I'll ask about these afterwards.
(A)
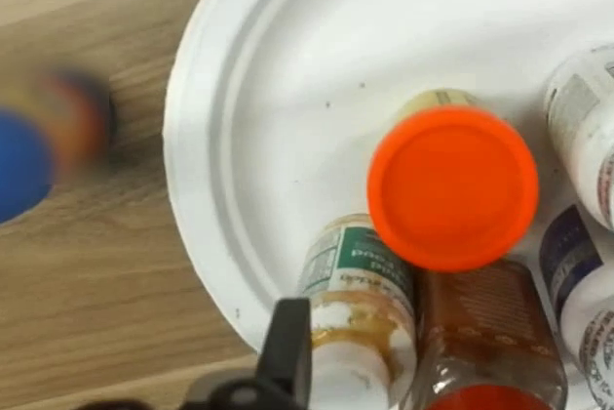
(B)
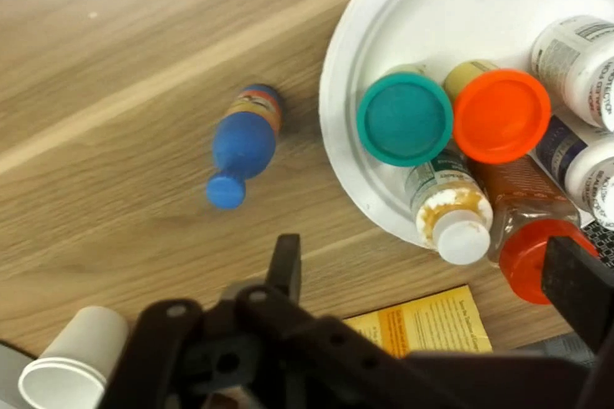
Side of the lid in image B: right.
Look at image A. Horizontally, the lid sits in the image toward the right.
